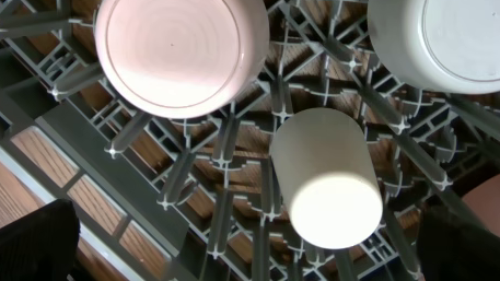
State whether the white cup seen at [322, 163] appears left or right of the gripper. right
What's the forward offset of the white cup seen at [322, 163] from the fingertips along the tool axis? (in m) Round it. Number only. 0.10
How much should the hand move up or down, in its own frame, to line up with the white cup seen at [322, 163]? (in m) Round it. 0.06 down
